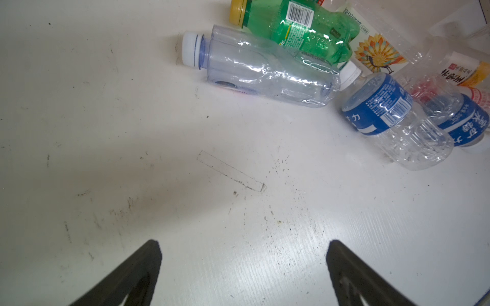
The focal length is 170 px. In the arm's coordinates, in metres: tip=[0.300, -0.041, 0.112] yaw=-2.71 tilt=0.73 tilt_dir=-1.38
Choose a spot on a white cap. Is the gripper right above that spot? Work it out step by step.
White cap: at (190, 49)
Spot straight below the gripper: (223, 224)
Error right in the image ≈ -0.043 m
Error up in the image ≈ 0.166 m
Image right, in the arm's axes = (cos(yaw), sin(yaw)) = (cos(-2.71), sin(-2.71)) = (-0.908, -0.418)
Image up, in the arm's axes = (-sin(yaw), cos(yaw)) = (0.418, -0.908)
Move = error right * image right + error up * image up = -0.043 * (-0.908, -0.418) + 0.166 * (0.418, -0.908) = (0.108, -0.133) m
Target = tip + move = (0.300, -0.041) + (0.108, -0.133) = (0.408, -0.174) m
Length of the move = sqrt(0.108^2 + (-0.133)^2) = 0.171 m
Lined up (within 0.02 m)? 0.171 >= 0.02, so no
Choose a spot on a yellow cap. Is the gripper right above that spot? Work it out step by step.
Yellow cap: at (237, 12)
Spot straight below the gripper: (223, 224)
Error right in the image ≈ 0.005 m
Error up in the image ≈ 0.222 m
Image right, in the arm's axes = (cos(yaw), sin(yaw)) = (cos(-2.71), sin(-2.71)) = (-0.908, -0.418)
Image up, in the arm's axes = (-sin(yaw), cos(yaw)) = (0.418, -0.908)
Move = error right * image right + error up * image up = 0.005 * (-0.908, -0.418) + 0.222 * (0.418, -0.908) = (0.088, -0.204) m
Target = tip + move = (0.300, -0.041) + (0.088, -0.204) = (0.388, -0.245) m
Length of the move = sqrt(0.088^2 + (-0.204)^2) = 0.222 m
Lined up (within 0.02 m)? 0.222 >= 0.02, so no
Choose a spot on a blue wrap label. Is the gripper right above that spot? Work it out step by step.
Blue wrap label: at (384, 116)
Spot straight below the gripper: (223, 224)
Error right in the image ≈ 0.182 m
Error up in the image ≈ 0.114 m
Image right, in the arm's axes = (cos(yaw), sin(yaw)) = (cos(-2.71), sin(-2.71)) = (-0.908, -0.418)
Image up, in the arm's axes = (-sin(yaw), cos(yaw)) = (0.418, -0.908)
Move = error right * image right + error up * image up = 0.182 * (-0.908, -0.418) + 0.114 * (0.418, -0.908) = (-0.118, -0.180) m
Target = tip + move = (0.300, -0.041) + (-0.118, -0.180) = (0.182, -0.221) m
Length of the move = sqrt((-0.118)^2 + (-0.180)^2) = 0.215 m
Lined up (within 0.02 m)? 0.215 >= 0.02, so no
